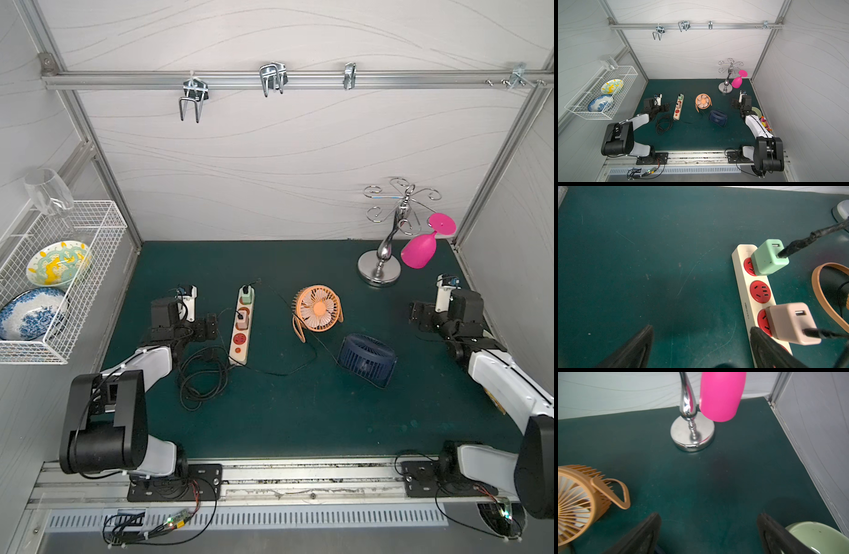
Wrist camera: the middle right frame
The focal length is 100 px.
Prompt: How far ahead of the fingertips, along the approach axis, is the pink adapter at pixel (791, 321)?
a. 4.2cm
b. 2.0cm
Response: b

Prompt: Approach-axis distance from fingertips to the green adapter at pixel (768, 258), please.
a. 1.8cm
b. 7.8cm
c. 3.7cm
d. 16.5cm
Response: b

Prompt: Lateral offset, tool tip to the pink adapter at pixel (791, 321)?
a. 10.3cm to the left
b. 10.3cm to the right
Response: b

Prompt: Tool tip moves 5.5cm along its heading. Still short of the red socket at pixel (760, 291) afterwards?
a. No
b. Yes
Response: b

